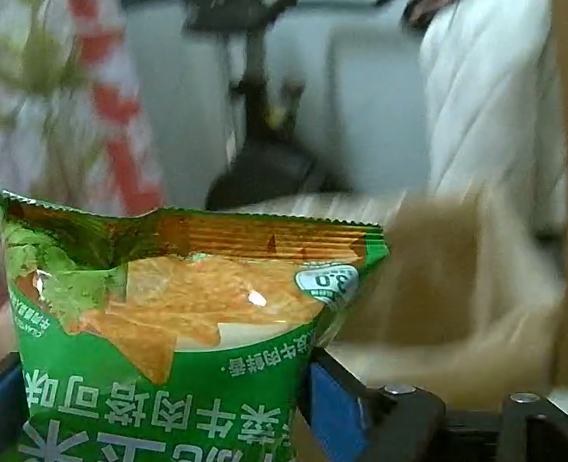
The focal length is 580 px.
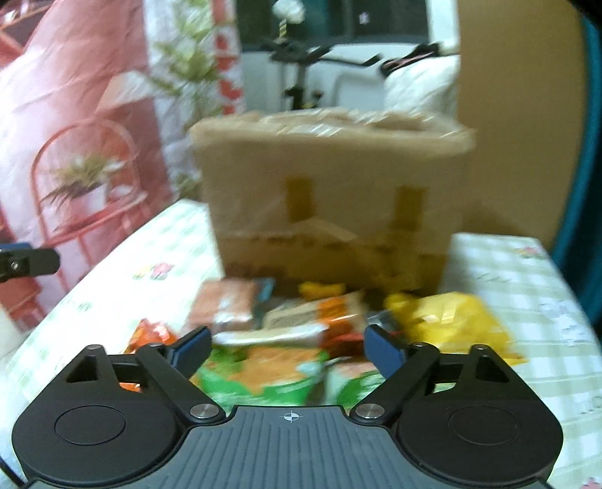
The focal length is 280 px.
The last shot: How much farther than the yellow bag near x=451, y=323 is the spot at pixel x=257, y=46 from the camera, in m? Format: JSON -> {"estimate_m": 1.05}
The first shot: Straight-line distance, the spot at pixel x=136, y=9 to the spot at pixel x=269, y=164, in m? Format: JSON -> {"estimate_m": 0.63}
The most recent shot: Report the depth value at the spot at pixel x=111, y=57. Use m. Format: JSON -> {"estimate_m": 0.60}
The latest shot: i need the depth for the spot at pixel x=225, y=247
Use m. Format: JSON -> {"estimate_m": 0.36}
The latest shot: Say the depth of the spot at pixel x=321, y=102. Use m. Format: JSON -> {"estimate_m": 1.41}
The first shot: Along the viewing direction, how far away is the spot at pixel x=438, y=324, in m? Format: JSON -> {"estimate_m": 0.44}
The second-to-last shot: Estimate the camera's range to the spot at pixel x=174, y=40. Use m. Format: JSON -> {"estimate_m": 1.62}
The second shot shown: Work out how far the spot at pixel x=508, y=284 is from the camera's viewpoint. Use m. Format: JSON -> {"estimate_m": 0.37}
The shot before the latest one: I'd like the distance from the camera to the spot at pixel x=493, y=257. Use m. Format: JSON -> {"estimate_m": 0.35}
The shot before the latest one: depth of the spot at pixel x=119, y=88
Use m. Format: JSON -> {"estimate_m": 1.15}
